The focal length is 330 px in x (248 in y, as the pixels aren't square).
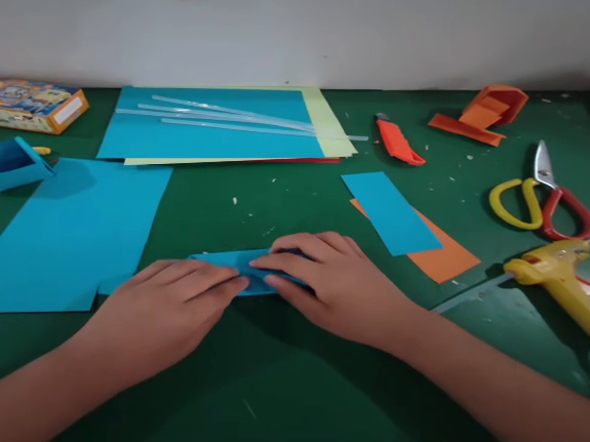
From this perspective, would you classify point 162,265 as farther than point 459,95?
No

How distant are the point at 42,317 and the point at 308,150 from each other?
1.246 feet

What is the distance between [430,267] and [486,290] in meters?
0.057

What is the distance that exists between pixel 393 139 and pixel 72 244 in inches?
17.27

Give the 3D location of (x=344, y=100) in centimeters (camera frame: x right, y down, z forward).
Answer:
(8.2, -27.0, 54.3)

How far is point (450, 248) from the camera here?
1.304 ft

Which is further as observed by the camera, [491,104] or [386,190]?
[491,104]

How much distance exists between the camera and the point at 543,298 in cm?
38.0

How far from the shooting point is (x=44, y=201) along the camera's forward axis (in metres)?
0.333

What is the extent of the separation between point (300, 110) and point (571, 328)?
452mm

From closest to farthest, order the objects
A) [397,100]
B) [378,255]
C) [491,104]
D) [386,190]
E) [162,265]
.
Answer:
[162,265], [378,255], [386,190], [491,104], [397,100]

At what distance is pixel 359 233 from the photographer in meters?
0.389

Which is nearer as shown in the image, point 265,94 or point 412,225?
point 412,225

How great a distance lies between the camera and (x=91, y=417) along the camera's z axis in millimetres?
239

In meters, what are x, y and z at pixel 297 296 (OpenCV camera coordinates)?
(-0.001, 0.085, 0.298)

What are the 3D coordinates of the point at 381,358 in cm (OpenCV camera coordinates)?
(6.8, 15.0, 31.3)

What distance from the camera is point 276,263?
0.306m

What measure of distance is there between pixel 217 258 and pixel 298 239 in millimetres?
86

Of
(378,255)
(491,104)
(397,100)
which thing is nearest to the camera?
(378,255)

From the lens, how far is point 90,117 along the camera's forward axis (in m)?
0.416

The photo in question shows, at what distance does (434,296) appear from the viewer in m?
0.360

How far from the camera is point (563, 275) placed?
37.4cm

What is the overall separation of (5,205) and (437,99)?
0.688 meters
